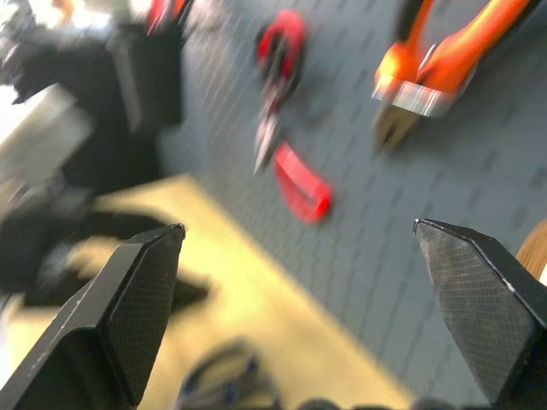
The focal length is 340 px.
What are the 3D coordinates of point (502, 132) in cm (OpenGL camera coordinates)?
(11.9, 3.7, -17.1)

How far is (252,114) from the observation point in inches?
14.27

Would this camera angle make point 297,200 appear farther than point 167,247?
Yes

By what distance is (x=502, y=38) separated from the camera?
0.152 m

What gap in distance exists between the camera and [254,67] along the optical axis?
0.331 m

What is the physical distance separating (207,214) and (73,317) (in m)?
0.495

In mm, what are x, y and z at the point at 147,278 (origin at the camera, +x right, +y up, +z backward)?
(-29, -17, -78)

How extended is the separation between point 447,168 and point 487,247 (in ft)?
0.463

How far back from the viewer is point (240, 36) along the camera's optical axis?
13.22 inches

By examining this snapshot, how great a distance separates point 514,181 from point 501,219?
0.077 feet

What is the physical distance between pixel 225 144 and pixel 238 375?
0.275 meters

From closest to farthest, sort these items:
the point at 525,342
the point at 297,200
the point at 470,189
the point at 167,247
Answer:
the point at 525,342 → the point at 167,247 → the point at 470,189 → the point at 297,200

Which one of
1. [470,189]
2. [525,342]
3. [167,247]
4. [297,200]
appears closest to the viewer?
[525,342]

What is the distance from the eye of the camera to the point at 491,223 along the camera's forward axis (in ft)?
0.625

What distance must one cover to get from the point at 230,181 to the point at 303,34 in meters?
0.246

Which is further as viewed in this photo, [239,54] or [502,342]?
[239,54]

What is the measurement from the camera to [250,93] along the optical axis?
35.3cm

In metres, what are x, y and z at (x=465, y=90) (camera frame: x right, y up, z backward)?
(0.104, 0.061, -0.177)

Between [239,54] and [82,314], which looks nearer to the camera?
[82,314]

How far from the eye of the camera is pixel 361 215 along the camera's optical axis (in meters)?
0.272

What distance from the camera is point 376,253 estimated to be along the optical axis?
272mm

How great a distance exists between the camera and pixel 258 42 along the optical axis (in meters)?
0.308

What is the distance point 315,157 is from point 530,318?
0.799 ft
